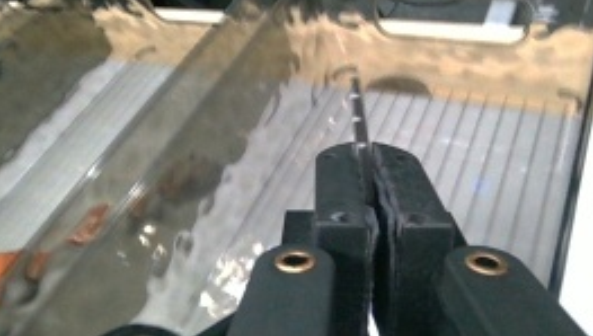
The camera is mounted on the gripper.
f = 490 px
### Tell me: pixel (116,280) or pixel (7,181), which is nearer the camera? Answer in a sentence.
The nearer to the camera, of pixel (116,280) and pixel (7,181), is pixel (116,280).

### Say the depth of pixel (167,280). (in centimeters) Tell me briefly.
Measured from the camera, pixel (167,280) is 22.5 cm away.

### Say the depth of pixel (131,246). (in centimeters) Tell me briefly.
Pixel (131,246) sits 20.1 cm from the camera.

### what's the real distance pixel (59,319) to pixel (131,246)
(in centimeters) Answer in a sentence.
The actual distance between pixel (59,319) and pixel (131,246) is close to 3.6 cm.

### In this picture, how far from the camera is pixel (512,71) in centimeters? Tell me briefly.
The depth at pixel (512,71) is 26.2 cm.

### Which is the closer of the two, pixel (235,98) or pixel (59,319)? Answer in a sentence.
Of pixel (59,319) and pixel (235,98), the one nearer the lens is pixel (59,319).

